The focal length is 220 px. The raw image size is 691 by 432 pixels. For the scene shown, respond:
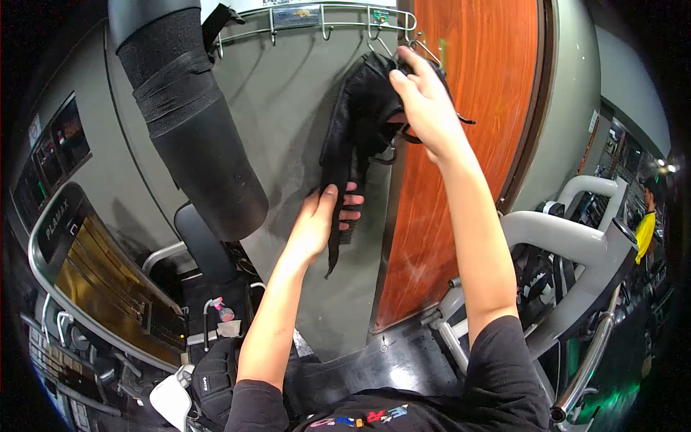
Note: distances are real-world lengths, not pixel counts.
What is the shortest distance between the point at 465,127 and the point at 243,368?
705 millimetres

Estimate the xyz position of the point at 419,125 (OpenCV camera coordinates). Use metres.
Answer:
(0.078, -0.104, 0.200)

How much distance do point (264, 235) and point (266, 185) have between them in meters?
0.109

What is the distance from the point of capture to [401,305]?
1.165m

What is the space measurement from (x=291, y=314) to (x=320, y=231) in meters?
0.138

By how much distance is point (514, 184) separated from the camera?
0.745m

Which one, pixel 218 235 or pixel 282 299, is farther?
pixel 282 299

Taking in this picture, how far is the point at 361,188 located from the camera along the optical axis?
1.263 feet

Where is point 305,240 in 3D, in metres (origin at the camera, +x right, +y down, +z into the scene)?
(-0.051, 0.019, 0.296)

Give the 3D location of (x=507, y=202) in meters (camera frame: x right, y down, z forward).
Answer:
(0.743, -0.112, 0.795)

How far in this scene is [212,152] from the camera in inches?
7.55

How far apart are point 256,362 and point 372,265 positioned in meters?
0.410

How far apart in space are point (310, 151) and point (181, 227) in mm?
1189

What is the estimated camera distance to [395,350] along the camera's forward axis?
4.277 ft

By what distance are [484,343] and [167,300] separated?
7.061ft

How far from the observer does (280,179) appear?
1.080 feet

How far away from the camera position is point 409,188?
1.814ft

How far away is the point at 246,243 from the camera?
0.397 meters

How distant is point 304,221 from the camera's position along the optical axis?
0.983 ft
